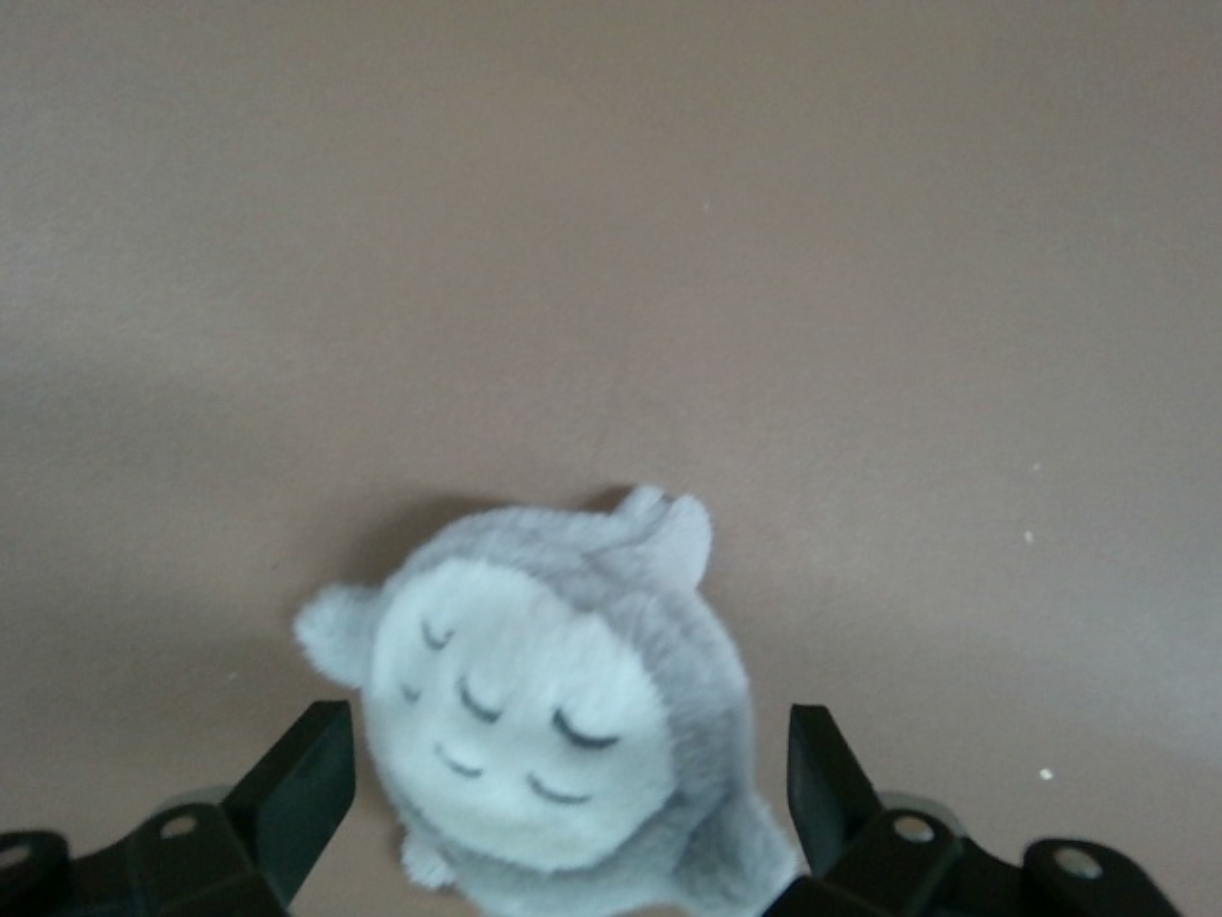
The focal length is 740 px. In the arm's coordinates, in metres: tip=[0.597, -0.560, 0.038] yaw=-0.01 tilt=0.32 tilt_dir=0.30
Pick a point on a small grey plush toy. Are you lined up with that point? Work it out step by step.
Small grey plush toy: pixel (552, 717)
Going straight down, the gripper lands at: (570, 746)
Gap right in the image ≈ -0.010 m
Gap up in the image ≈ 0.015 m
Image right, in the arm's axes = (cos(yaw), sin(yaw)) = (cos(-0.01), sin(-0.01)) = (1.000, -0.010)
Image up, in the arm's axes = (-sin(yaw), cos(yaw)) = (0.010, 1.000)
Move = gap right × image right + gap up × image up = -0.010 × (1.000, -0.010) + 0.015 × (0.010, 1.000) = (-0.010, 0.015) m
Target = tip + move = (0.597, -0.560) + (-0.010, 0.015) = (0.587, -0.545) m
Distance to move = √((-0.010)² + 0.015²) = 0.018 m
Lined up (within 0.02 m)? 0.018 < 0.02, so yes
